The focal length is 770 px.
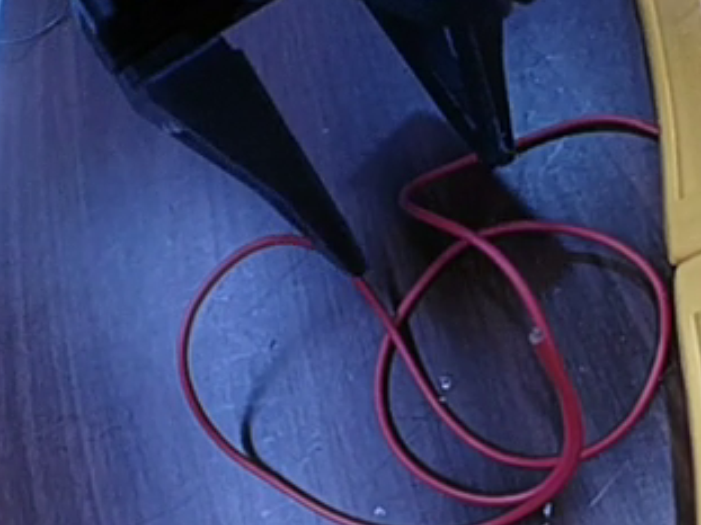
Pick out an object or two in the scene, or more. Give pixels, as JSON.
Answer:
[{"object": "red cable", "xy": [427, 384]}]

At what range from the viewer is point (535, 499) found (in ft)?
0.634

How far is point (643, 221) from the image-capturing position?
227 millimetres

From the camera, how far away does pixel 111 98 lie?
323 mm

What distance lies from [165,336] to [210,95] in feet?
0.412

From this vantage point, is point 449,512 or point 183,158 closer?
point 449,512

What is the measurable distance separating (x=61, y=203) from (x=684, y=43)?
0.811ft

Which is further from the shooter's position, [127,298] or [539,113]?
[127,298]

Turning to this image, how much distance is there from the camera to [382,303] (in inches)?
9.53

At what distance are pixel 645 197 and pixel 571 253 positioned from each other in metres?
0.031

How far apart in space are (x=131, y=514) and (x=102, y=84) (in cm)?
18.6

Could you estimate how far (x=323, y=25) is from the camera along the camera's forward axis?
30.0 centimetres

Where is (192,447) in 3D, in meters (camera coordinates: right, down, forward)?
(-0.054, 0.061, 0.249)

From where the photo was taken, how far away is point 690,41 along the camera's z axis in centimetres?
19.9

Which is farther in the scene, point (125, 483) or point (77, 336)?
point (77, 336)

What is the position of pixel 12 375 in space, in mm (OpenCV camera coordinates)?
(-136, 44, 286)

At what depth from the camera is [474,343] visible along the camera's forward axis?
0.758ft

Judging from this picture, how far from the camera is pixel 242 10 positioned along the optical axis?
165mm
